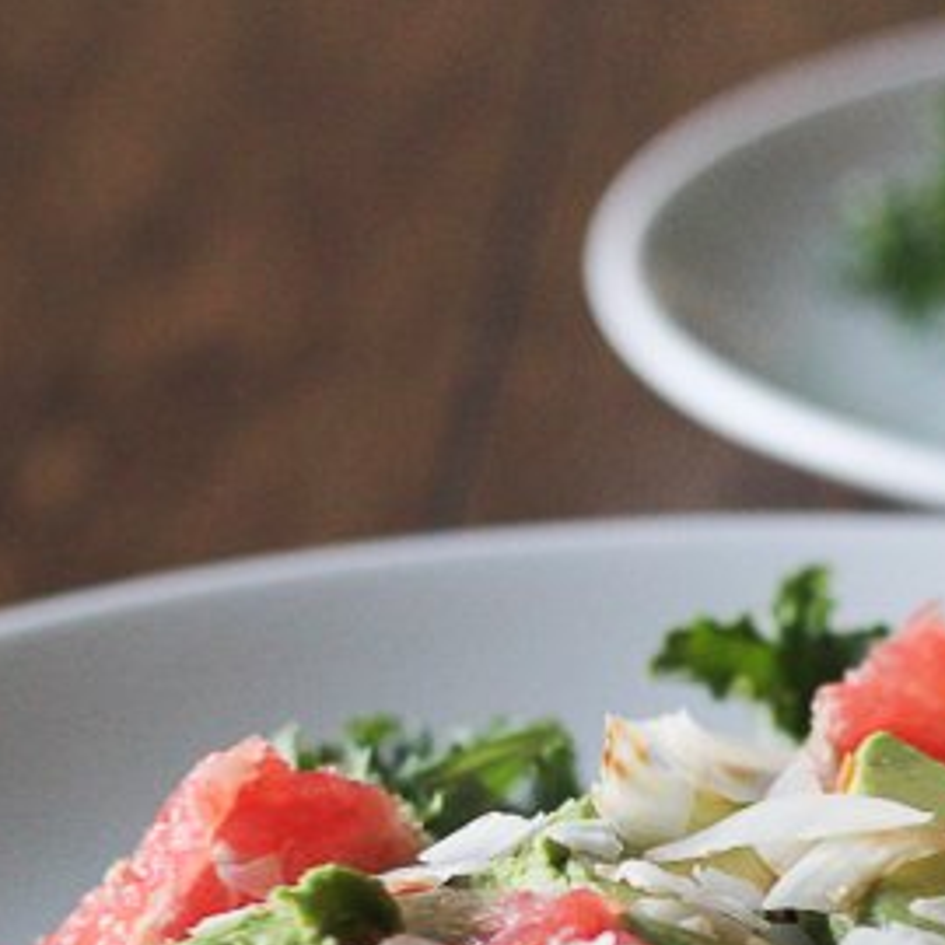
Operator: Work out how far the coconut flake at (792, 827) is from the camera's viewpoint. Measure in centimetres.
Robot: 59.8
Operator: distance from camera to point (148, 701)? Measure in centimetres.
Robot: 75.4
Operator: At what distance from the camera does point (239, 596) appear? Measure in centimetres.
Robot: 77.5
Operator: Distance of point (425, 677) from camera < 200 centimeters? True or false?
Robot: true
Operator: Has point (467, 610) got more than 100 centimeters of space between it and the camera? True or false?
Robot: false
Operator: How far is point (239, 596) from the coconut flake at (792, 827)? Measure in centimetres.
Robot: 19.5
